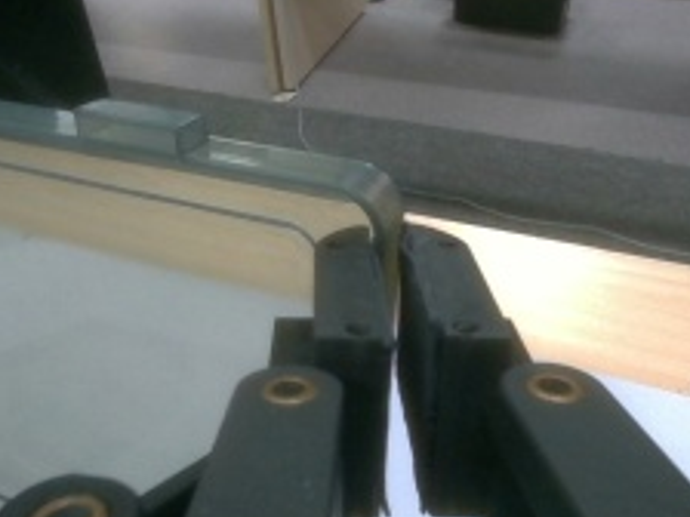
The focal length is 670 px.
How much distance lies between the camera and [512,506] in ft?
0.23

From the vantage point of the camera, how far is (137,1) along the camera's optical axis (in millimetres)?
2244

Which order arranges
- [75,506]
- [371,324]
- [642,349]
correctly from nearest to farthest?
[75,506] < [371,324] < [642,349]

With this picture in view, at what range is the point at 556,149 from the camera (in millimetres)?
1496

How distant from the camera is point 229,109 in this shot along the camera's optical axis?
1.70 meters

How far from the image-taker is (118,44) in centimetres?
201.3

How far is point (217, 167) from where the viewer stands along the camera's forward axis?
4.32 inches

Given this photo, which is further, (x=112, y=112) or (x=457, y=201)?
(x=457, y=201)

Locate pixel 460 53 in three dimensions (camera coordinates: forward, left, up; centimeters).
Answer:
(185.0, -31.9, 56.9)

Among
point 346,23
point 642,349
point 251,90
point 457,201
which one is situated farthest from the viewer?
point 346,23

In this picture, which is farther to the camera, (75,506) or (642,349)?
(642,349)

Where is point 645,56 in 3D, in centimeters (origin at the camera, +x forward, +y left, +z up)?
(178.3, -79.8, 53.8)

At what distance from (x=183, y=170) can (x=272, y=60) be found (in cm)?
164.3

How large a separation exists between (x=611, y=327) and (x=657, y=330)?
0.064 feet

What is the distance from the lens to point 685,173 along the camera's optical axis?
139.9cm

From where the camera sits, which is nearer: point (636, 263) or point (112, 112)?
point (112, 112)

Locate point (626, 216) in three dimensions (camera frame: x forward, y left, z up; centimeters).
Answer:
(132.0, -54.9, 8.2)

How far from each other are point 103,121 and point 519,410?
0.09 m

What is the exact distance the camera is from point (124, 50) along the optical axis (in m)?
1.97

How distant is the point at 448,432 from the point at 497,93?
1697mm

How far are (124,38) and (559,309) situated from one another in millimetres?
2015

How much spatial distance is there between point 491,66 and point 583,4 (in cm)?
48.9

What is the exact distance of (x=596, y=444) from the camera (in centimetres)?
6.2
